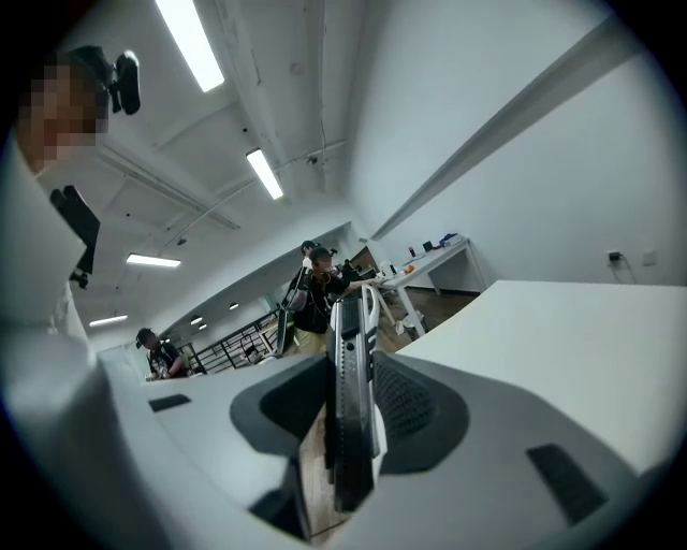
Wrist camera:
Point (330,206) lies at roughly four hundred seventeen centimetres from the camera.
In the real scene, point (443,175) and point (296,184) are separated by three hundred twenty-four centimetres, point to point.
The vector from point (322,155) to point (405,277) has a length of two hundred eighty-one centimetres.
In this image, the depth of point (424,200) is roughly one hundred ninety centimetres.
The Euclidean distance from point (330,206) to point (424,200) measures two hundred eighty-four centimetres.
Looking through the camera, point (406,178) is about one hundred eighty centimetres away.
